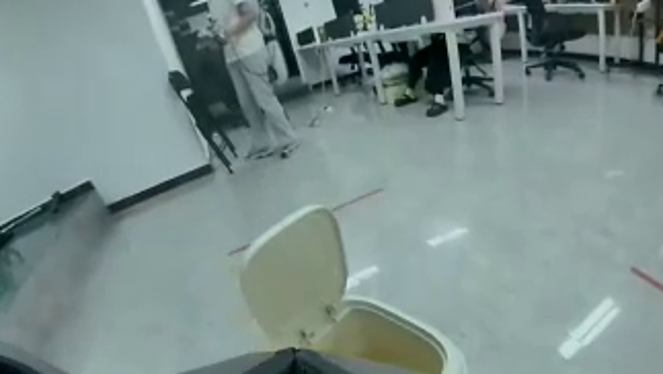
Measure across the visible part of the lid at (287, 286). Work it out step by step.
True span ≈ 17.8 cm
Edge pixels: (250, 312), (341, 249)
Span in pixels = √((341 − 250)² + (312 − 249)²) = 111 px
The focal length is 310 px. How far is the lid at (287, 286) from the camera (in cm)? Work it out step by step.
Distance from the camera = focal length × true span ÷ span in pixels = 310 × 17.8 ÷ 111 = 49.7 cm
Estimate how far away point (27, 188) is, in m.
2.252
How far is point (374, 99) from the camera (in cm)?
315.6
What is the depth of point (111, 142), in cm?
234.2
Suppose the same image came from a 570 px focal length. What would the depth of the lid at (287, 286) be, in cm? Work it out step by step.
Distance from the camera = focal length × true span ÷ span in pixels = 570 × 17.8 ÷ 111 = 91.4 cm
